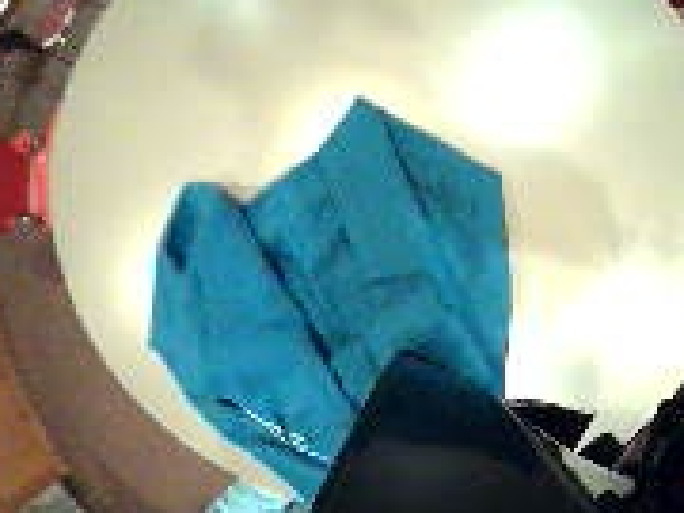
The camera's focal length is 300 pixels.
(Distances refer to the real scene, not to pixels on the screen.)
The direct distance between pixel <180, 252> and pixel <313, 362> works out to 14.7 centimeters.
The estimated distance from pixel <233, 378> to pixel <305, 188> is 15.6 centimeters.
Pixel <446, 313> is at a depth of 17.5 centimeters.
